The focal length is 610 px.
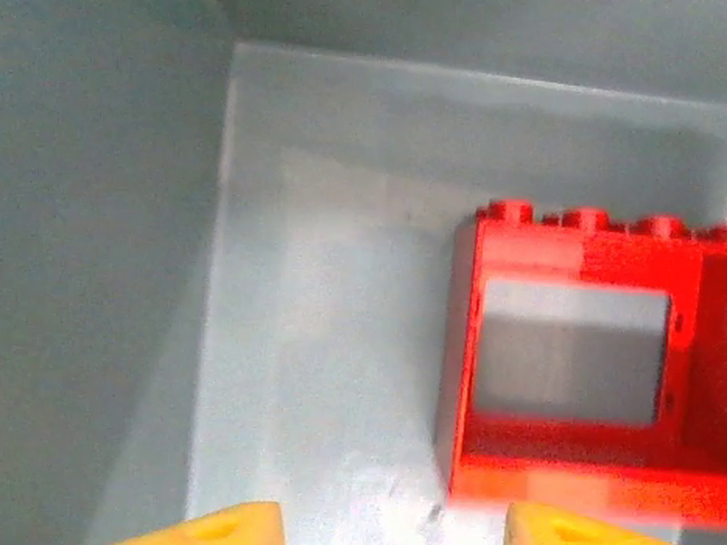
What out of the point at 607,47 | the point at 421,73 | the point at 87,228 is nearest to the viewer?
the point at 87,228

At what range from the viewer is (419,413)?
15.2 centimetres

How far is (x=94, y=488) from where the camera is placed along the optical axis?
10.0cm

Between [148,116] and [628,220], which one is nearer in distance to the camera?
[148,116]

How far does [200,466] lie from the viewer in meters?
0.153

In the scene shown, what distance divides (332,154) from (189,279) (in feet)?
0.148

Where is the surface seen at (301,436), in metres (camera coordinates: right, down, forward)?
(-0.016, 0.041, 0.153)

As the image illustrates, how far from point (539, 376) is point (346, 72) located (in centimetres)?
8.8

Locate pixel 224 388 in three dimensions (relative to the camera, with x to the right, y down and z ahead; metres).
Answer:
(-0.035, 0.029, 0.153)

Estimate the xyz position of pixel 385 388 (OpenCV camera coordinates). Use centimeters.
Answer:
(0.5, 2.9, 15.2)

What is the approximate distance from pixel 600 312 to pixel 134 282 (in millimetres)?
108

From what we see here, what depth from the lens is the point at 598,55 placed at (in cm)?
13.0

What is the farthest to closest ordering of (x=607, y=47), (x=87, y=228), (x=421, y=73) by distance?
(x=421, y=73) > (x=607, y=47) > (x=87, y=228)

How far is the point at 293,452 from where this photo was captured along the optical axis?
0.153 m

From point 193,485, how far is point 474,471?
74 mm

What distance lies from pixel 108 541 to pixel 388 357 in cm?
7.3

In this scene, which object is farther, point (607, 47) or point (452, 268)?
point (452, 268)

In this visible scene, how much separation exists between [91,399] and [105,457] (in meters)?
0.014

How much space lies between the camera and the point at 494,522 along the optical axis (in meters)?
0.152

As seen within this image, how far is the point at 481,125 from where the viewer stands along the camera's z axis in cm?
14.9

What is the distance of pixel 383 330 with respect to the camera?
15.1cm

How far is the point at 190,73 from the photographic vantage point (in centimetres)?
12.2

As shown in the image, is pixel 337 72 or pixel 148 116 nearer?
pixel 148 116
